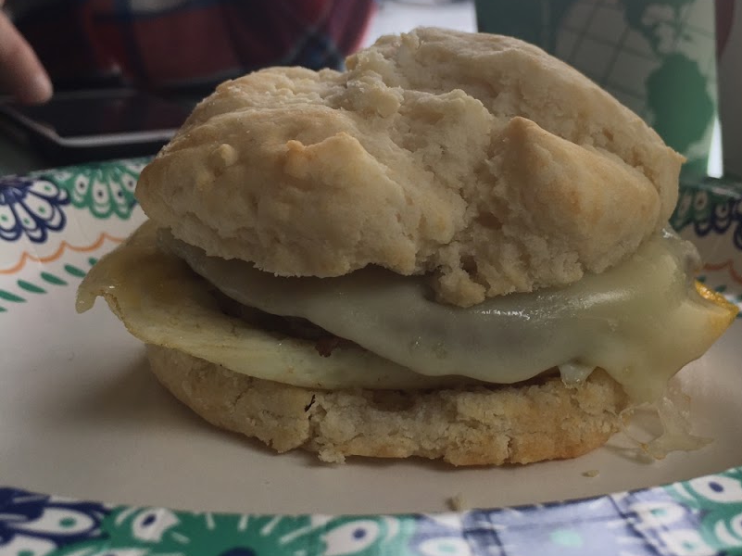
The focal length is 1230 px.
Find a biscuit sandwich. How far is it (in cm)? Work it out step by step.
Pixel: (416, 256)
Endpoints: (100, 260), (696, 264)
Span in pixels = sqrt((696 - 100)^2 + (264 - 260)^2) = 596 px
True span ≈ 10.5 cm
Depth = focal length * true span / span in pixels = 1230 * 10.5 / 596 = 21.7 cm
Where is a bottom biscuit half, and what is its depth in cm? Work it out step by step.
Pixel: (401, 416)
Endpoints: (157, 379), (618, 429)
Span in pixels = sqrt((618 - 157)^2 + (429 - 379)^2) = 464 px
True span ≈ 8.2 cm
Depth = focal length * true span / span in pixels = 1230 * 8.2 / 464 = 21.7 cm
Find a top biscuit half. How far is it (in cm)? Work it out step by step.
Pixel: (417, 167)
Endpoints: (145, 171), (679, 167)
Span in pixels = sqrt((679 - 145)^2 + (171 - 167)^2) = 534 px
True span ≈ 9.3 cm
Depth = focal length * true span / span in pixels = 1230 * 9.3 / 534 = 21.4 cm
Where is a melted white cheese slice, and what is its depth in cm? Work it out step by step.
Pixel: (505, 330)
Endpoints: (167, 241), (723, 330)
Span in pixels = sqrt((723 - 167)^2 + (330 - 241)^2) = 563 px
True span ≈ 9.9 cm
Depth = focal length * true span / span in pixels = 1230 * 9.9 / 563 = 21.6 cm
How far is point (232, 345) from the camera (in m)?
0.217
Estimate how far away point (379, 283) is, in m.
0.215
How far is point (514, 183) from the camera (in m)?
0.212
